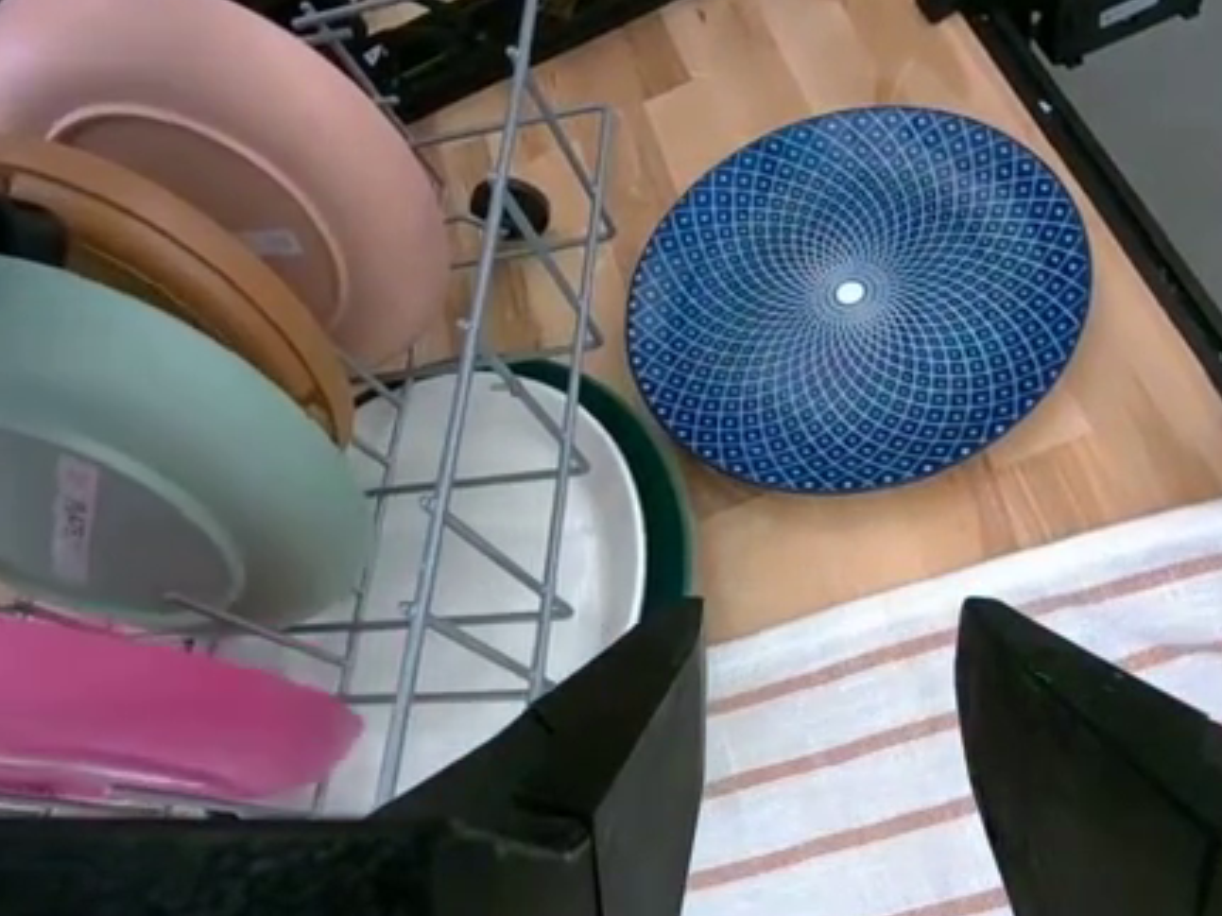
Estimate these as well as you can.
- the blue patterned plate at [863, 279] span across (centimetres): 21.2
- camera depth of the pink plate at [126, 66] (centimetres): 29.0
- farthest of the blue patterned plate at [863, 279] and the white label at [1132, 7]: white label
